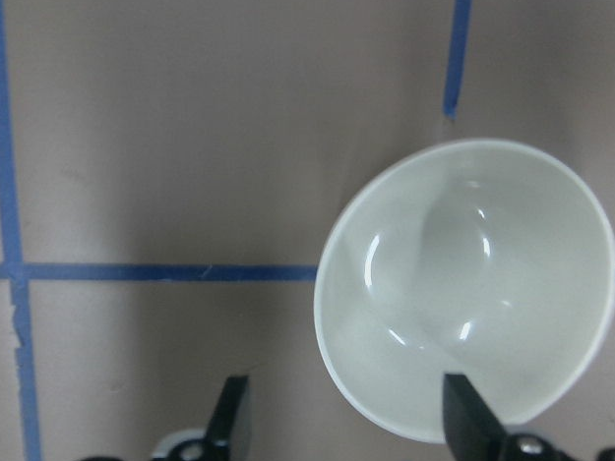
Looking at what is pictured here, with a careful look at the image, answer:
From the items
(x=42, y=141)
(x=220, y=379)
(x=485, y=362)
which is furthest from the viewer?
(x=220, y=379)

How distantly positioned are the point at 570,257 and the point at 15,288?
1.075ft

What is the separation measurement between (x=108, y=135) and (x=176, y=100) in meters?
0.043

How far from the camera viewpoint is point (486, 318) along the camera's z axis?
0.297 meters

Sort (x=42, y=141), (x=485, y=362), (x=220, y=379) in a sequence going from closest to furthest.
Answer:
(x=42, y=141), (x=485, y=362), (x=220, y=379)

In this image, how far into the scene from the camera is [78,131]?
26.1 centimetres

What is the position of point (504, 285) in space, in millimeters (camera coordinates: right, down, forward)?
(126, 35, 292)

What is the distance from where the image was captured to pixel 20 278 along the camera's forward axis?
0.910 ft

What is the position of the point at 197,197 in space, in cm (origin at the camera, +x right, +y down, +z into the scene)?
(-6.6, -2.0, 27.7)

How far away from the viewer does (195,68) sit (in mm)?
259

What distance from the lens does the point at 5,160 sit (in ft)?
0.854

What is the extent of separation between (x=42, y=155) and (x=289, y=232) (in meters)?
0.148

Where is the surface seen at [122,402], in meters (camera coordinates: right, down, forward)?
(-0.122, 0.113, 0.305)

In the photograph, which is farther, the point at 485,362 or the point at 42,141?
the point at 485,362

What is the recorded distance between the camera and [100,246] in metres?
0.278

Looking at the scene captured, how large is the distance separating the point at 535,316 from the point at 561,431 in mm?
140

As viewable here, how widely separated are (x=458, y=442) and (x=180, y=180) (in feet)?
0.673

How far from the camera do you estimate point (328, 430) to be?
0.329m

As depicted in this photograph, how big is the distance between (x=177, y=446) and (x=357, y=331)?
18.5cm

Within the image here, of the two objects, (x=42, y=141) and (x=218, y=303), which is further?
(x=218, y=303)

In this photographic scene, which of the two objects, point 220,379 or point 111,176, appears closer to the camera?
point 111,176

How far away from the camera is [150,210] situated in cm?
27.6

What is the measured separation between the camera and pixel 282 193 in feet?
0.926
